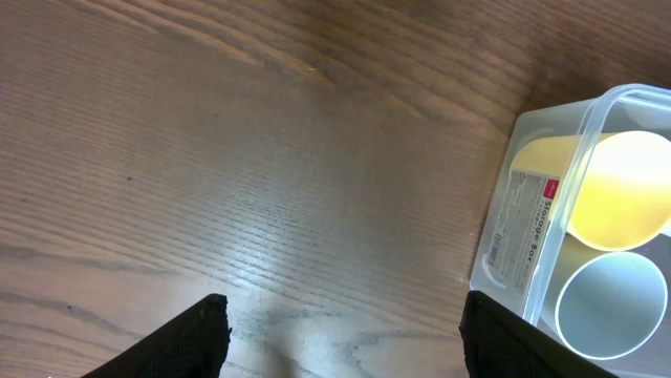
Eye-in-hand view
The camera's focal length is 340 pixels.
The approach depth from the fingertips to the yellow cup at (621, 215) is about 122 mm.
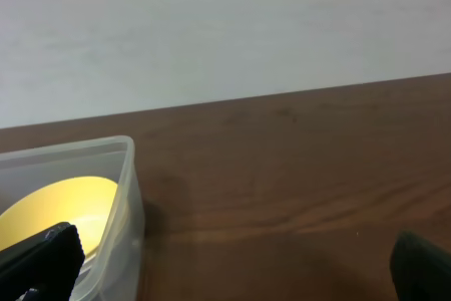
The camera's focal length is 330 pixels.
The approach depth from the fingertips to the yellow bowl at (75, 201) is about 195 mm.
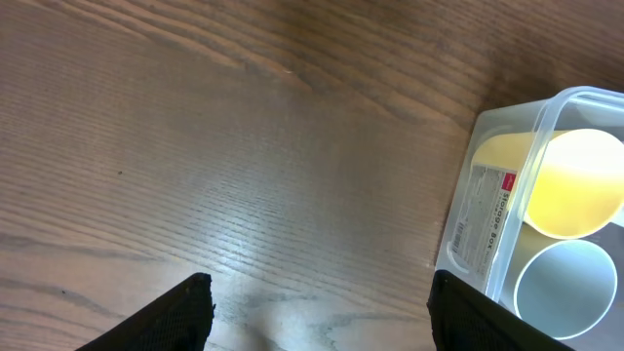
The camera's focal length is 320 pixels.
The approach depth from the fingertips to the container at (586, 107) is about 129 mm.
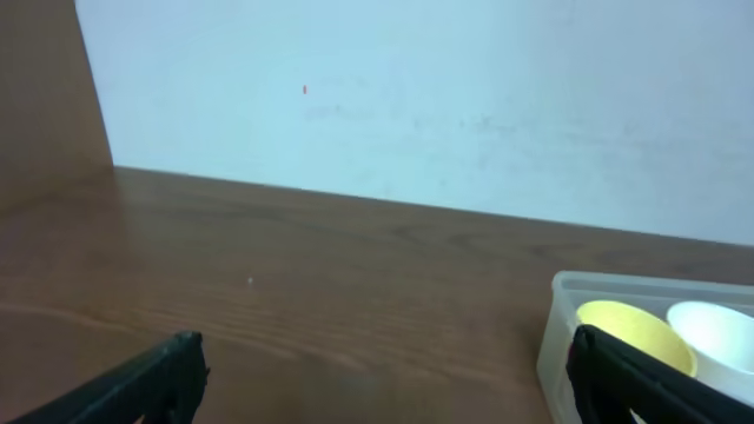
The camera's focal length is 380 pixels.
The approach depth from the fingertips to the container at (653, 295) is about 180 mm.
